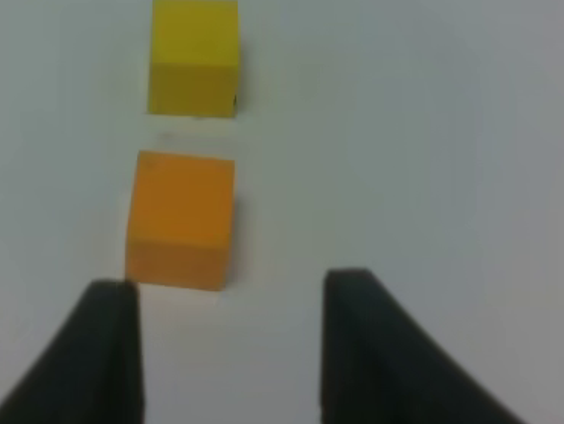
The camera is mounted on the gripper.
1. Using screen coordinates where y increases downward, is the dy needed to move a cursor from the orange cube at pixel (x=180, y=220) to the yellow cube at pixel (x=194, y=57) negative or positive?
negative
2. To hide the yellow cube at pixel (x=194, y=57), which half of the photo should you cover, the right or left?
left
